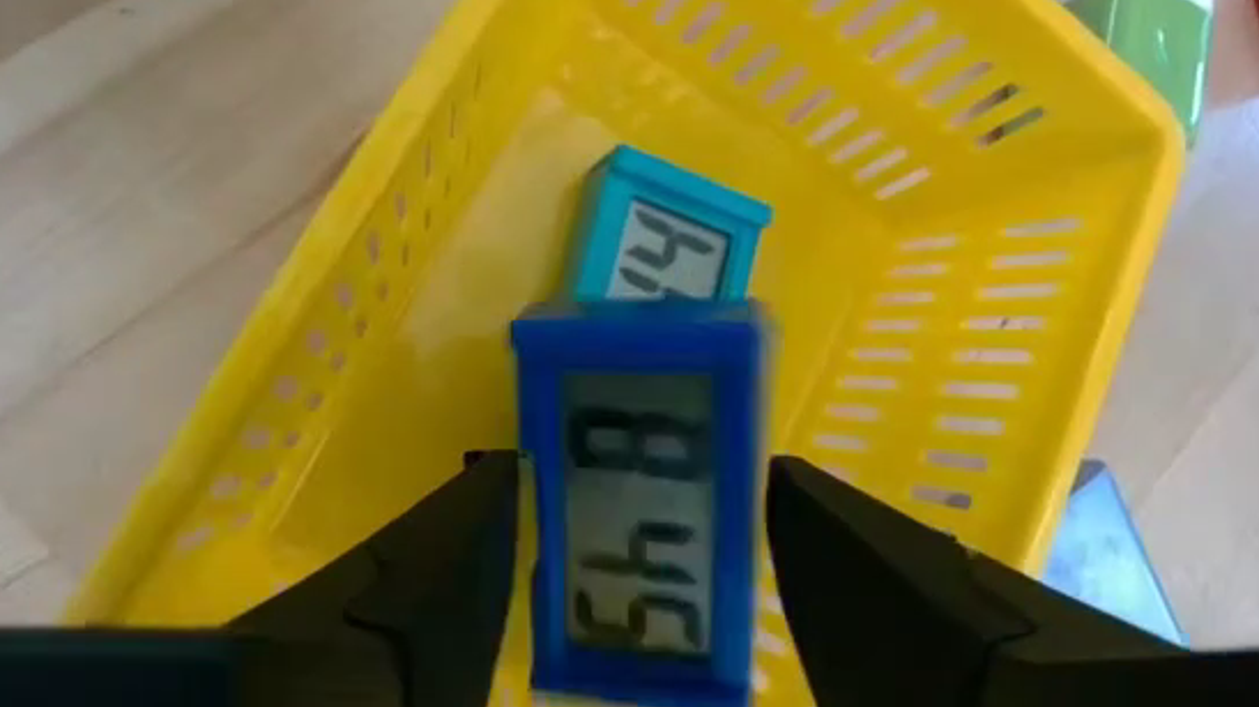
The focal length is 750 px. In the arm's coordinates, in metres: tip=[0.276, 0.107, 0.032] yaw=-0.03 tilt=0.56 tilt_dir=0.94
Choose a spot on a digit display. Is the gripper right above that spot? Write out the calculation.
Digit display: pixel (643, 510)
Going straight down, the gripper lands at: (639, 485)
Gap right in the image: about -0.001 m
Gap up in the image: about -0.003 m
Image right, in the arm's axes = (cos(yaw), sin(yaw)) = (cos(-0.03), sin(-0.03)) = (1.000, -0.030)
Image up, in the arm's axes = (-sin(yaw), cos(yaw)) = (0.030, 1.000)
Move = gap right * image right + gap up * image up = -0.001 * (1.000, -0.030) + (-0.003) * (0.030, 1.000) = (-0.001, -0.003) m
Target = tip + move = (0.276, 0.107) + (-0.001, -0.003) = (0.275, 0.104) m
Distance to move = sqrt((-0.001)^2 + (-0.003)^2) = 0.003 m
Lined up (within 0.02 m)? 0.003 < 0.02, so yes
